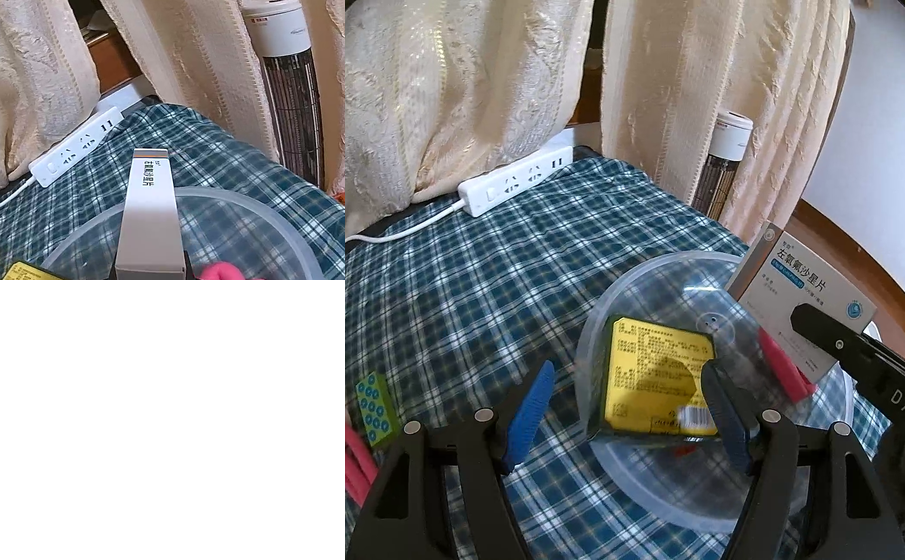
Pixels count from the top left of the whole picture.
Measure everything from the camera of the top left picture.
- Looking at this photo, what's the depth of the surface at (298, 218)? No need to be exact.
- 19 cm
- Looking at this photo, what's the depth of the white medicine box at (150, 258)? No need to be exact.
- 8 cm
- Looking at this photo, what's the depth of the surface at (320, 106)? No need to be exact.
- 56 cm
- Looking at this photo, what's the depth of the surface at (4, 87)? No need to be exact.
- 44 cm
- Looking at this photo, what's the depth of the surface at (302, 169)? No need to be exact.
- 63 cm
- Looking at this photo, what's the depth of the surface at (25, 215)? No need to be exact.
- 37 cm
